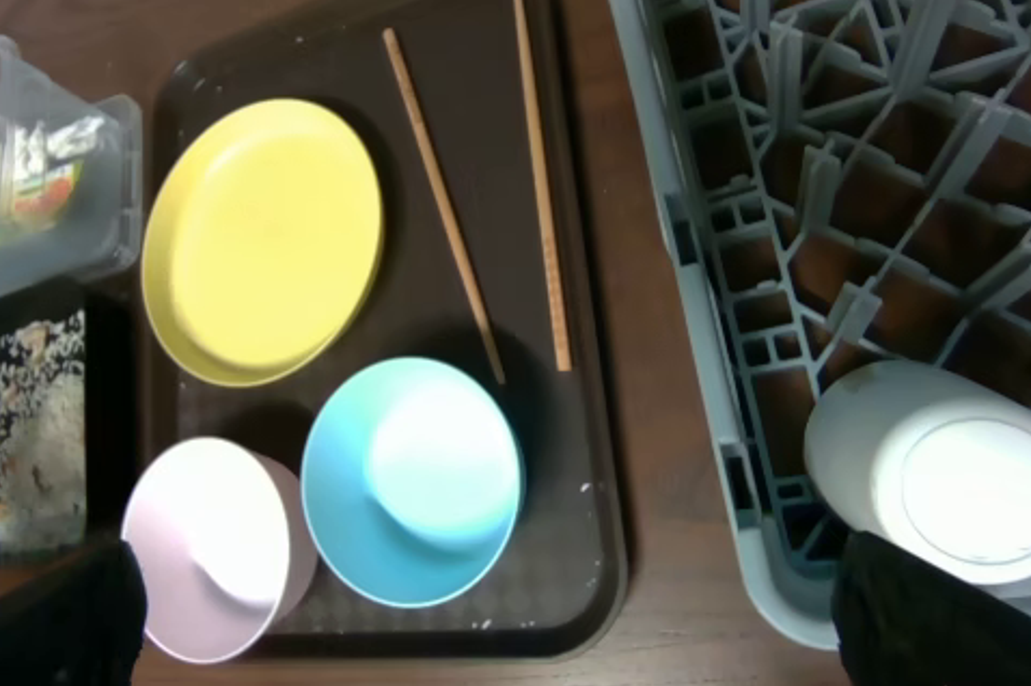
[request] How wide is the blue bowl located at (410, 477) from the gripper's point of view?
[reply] About 4.4 in
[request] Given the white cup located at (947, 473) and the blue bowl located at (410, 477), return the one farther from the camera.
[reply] The blue bowl
